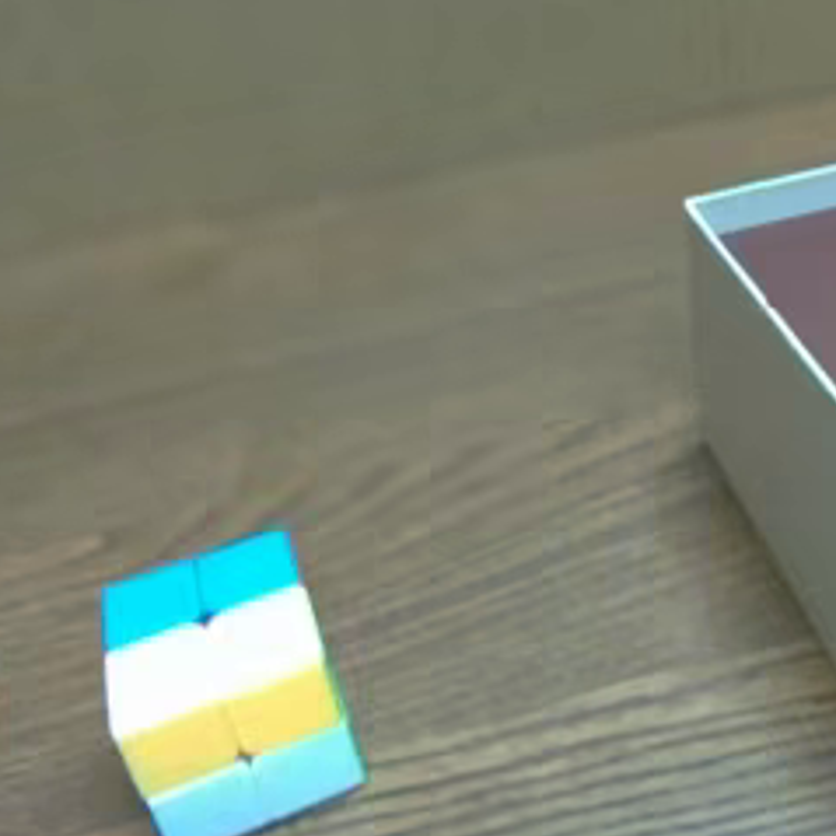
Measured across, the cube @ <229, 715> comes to 5 cm.
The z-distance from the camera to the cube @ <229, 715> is 26 cm.
